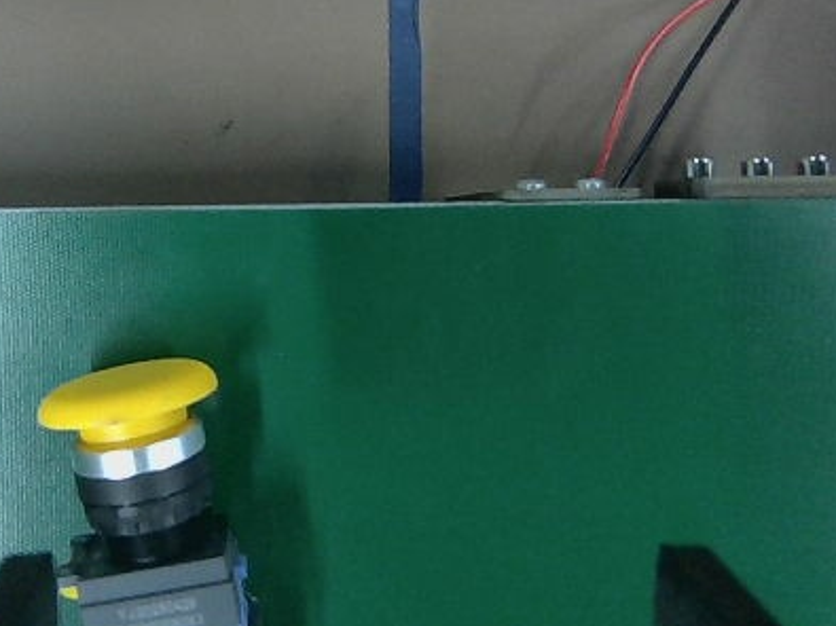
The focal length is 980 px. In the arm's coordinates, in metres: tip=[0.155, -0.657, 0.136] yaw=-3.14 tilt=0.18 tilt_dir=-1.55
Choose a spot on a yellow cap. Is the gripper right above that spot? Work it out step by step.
Yellow cap: at (125, 407)
Spot straight below the gripper: (329, 480)
Gap right in the image ≈ -0.044 m
Gap up in the image ≈ 0.021 m
Image right, in the arm's axes = (cos(yaw), sin(yaw)) = (cos(-3.14), sin(-3.14)) = (-1.000, -0.002)
Image up, in the arm's axes = (-sin(yaw), cos(yaw)) = (0.002, -1.000)
Move = gap right * image right + gap up * image up = -0.044 * (-1.000, -0.002) + 0.021 * (0.002, -1.000) = (0.044, -0.021) m
New position = tip + move = (0.155, -0.657) + (0.044, -0.021) = (0.199, -0.678) m
Distance to move = sqrt(0.044^2 + (-0.021)^2) = 0.049 m
Lined up (within 0.02 m)? 0.049 >= 0.02, so no
